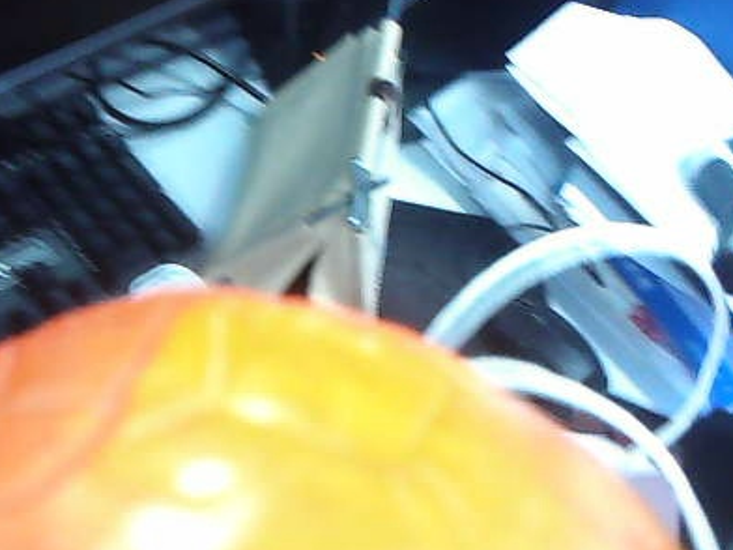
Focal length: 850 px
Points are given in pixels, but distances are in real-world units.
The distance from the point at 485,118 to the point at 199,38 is 0.279 metres.
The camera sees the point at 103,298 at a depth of 0.511 metres.
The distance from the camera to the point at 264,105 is 0.704 metres.
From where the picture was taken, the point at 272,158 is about 0.620 metres away.
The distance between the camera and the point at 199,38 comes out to 0.729 metres.
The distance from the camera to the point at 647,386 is 0.738 metres.
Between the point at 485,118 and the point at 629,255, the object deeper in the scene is the point at 485,118.
